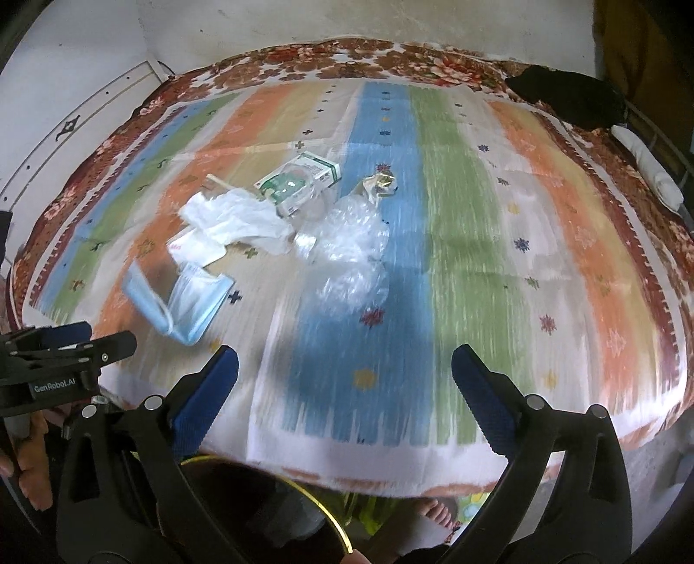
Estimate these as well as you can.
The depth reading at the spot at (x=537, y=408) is 0.060 m.
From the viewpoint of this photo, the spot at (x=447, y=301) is 0.249 m away.
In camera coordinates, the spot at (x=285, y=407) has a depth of 0.199 m.
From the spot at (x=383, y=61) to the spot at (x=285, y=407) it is 0.994 m.
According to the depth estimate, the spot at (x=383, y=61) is 0.693 m from the camera.
